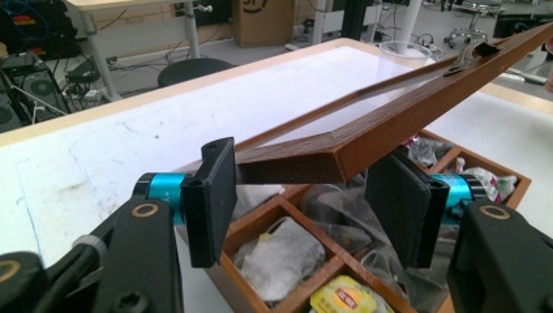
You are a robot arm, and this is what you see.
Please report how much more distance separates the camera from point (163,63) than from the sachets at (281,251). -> 217 cm.
